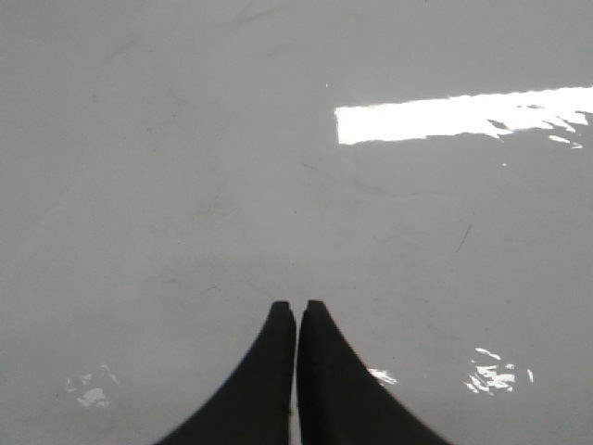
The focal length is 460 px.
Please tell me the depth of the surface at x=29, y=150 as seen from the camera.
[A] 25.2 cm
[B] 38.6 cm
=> [A] 25.2 cm
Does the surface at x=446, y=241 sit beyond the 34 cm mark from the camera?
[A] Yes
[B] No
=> [B] No
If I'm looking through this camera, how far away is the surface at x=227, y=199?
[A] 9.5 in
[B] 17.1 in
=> [A] 9.5 in
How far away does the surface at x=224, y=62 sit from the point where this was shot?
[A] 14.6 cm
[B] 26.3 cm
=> [B] 26.3 cm
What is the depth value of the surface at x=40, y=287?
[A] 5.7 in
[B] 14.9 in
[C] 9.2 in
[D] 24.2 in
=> [C] 9.2 in
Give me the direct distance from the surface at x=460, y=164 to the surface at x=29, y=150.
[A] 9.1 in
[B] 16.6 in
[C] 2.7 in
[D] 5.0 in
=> [A] 9.1 in
